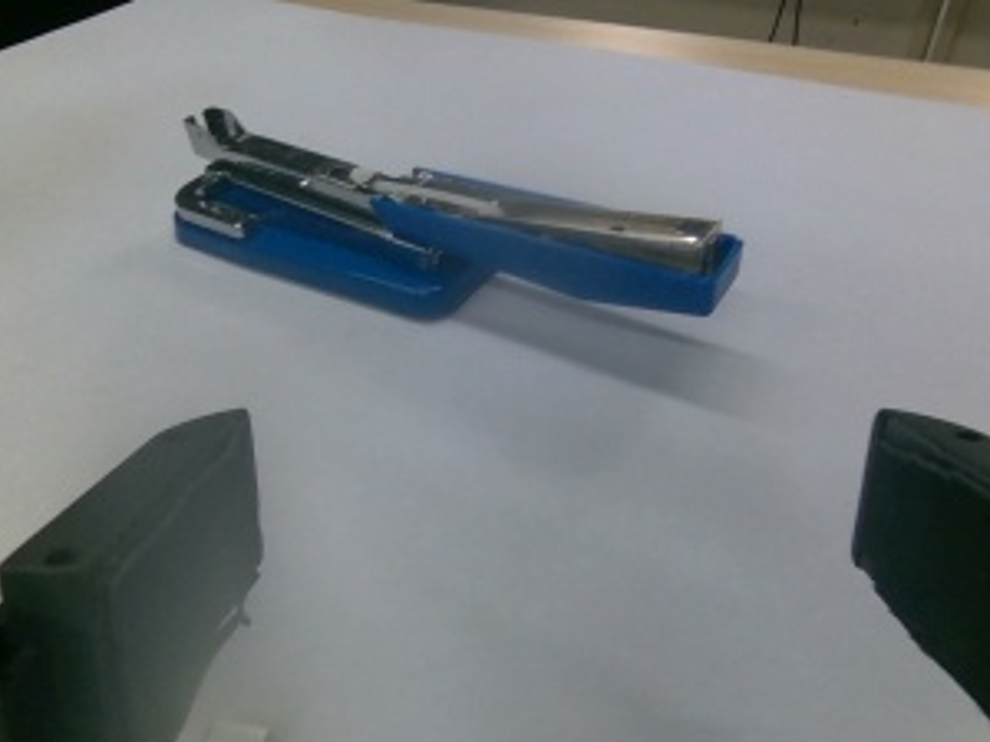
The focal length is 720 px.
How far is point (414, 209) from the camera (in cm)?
22.4
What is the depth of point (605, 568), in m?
0.16
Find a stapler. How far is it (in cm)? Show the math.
Pixel: (391, 239)
Edges: (433, 318), (465, 180)
Size in pixels = √((465 − 433)² + (318 − 180)²) = 142 px
Physical size ≈ 4.5 cm
Distance from the camera = focal length × physical size ÷ size in pixels = 720 × 4.5 ÷ 142 = 22.8 cm
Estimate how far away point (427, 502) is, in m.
0.18
